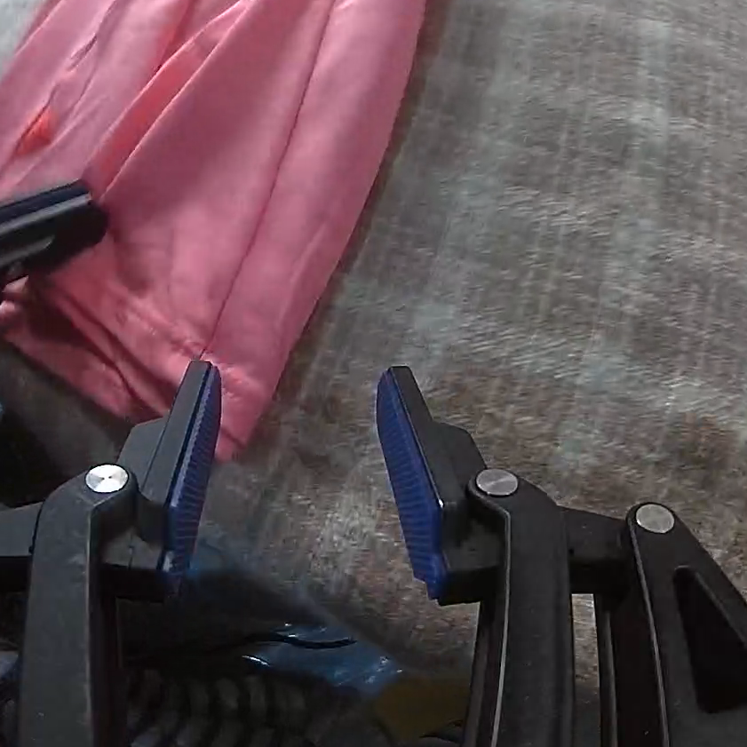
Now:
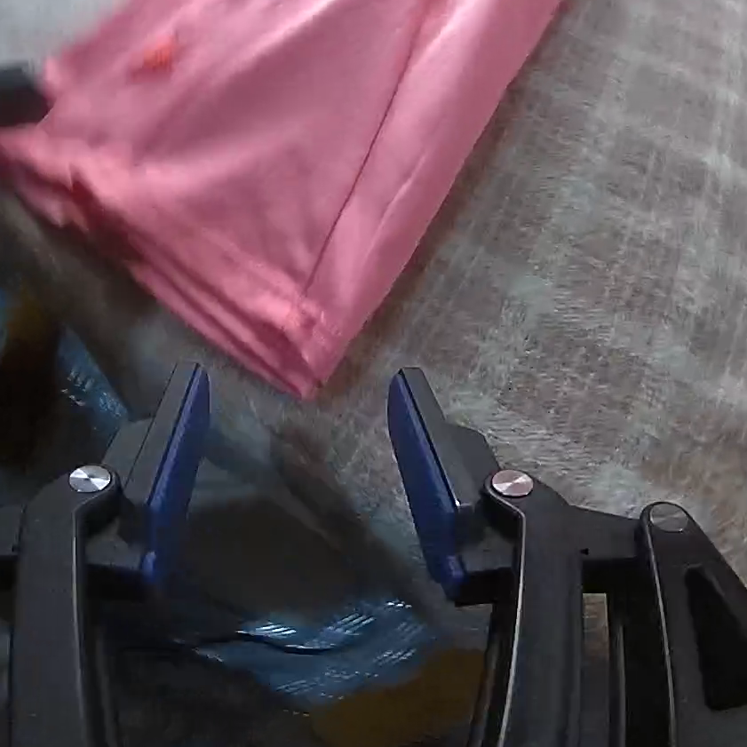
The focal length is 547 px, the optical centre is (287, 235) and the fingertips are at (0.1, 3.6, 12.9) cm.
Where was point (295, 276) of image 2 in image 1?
[200, 331]
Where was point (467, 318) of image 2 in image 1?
[364, 365]
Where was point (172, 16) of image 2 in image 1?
[49, 79]
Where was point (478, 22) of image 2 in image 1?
[345, 12]
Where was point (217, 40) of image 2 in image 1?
[91, 96]
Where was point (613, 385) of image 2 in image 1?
[537, 416]
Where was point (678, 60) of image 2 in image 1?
[588, 0]
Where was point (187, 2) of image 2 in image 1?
[62, 59]
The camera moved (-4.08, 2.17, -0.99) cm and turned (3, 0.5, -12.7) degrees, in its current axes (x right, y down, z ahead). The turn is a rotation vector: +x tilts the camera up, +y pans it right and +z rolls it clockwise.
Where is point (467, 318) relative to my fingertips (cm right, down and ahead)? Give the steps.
Same point in image 1: (364, 365)
Lens distortion: small
With the camera's turn undone = (364, 365) rotated by (-3, -0.5, 12.7) degrees = (326, 409)
Disparity in x = 326 - 467 = -141 px
Pixels from centre = 326 - 287 = 39 px
Depth = (focal length * move right - pixels from centre * move ahead) / disparity = (547 * (-4.08) - 39 * (-0.99)) / (-141) = (-2231.76 - (-38.61)) / (-141) = -2193.15 / (-141) = 15.6 cm
Right of the camera ~ 5.4 cm
Down from the camera ~ 2.5 cm
Offset = (right, down, depth) - fingertips = (5.4, 2.5, 15.6) - (0.1, 3.6, 12.9) = (5.3, -1.1, 2.7) cm
Between the fingers? no
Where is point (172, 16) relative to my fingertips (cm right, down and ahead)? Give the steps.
Same point in image 1: (49, 79)
Lens distortion: too large to triangulate
Depth by eye ~ 25.6 cm
Right of the camera ~ -5.8 cm
Down from the camera ~ -11.1 cm
Offset = (right, down, depth) - fingertips = (-5.8, -11.1, 25.6) - (0.1, 3.6, 12.9) = (-5.9, -14.7, 12.7) cm
Between the fingers? no
